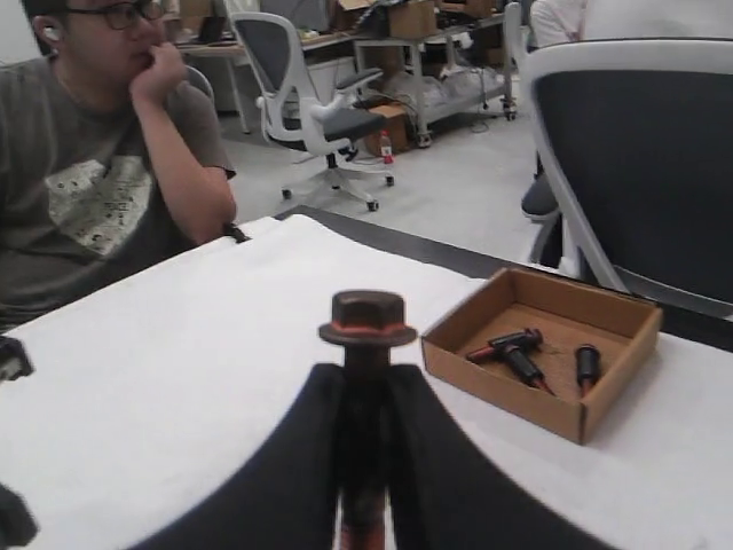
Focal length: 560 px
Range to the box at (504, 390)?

456 mm

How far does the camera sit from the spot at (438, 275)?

688 mm

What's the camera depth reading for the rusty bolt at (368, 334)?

107 mm

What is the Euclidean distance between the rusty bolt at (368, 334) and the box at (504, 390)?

379 mm

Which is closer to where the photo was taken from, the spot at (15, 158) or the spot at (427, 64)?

The spot at (15, 158)

